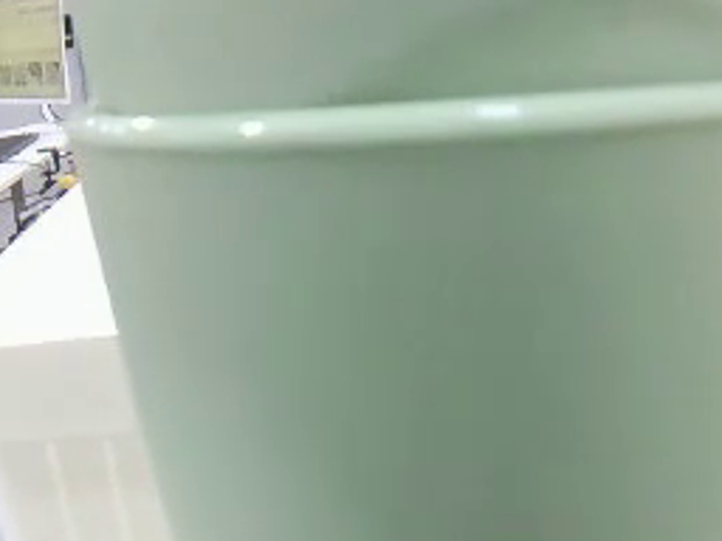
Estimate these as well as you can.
The z-distance from the camera to pixel (x=478, y=443) is 6.7 cm.
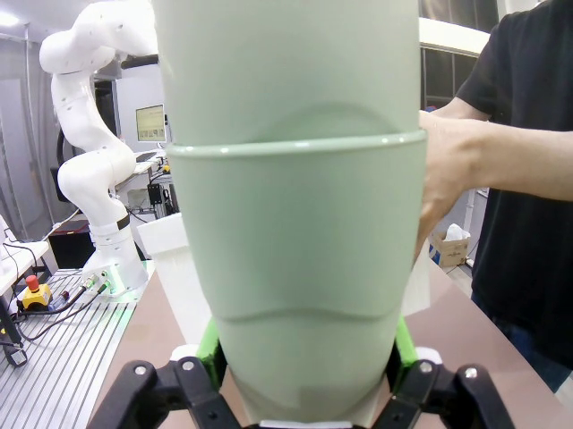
The z-distance from the camera to pixel (x=357, y=323) is 8.4 cm.
